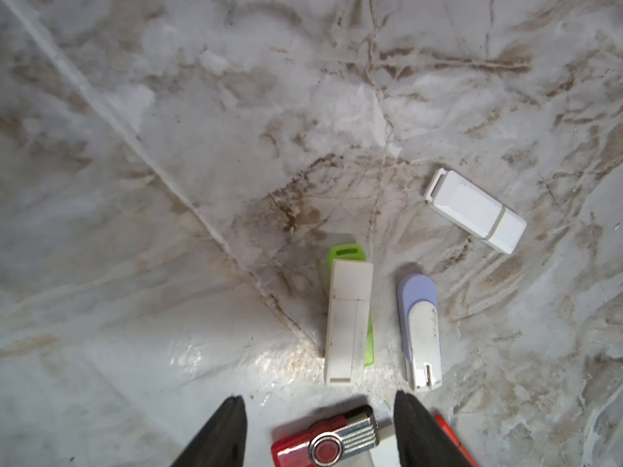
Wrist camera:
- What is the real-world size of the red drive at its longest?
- 54 millimetres
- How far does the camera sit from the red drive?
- 138 millimetres
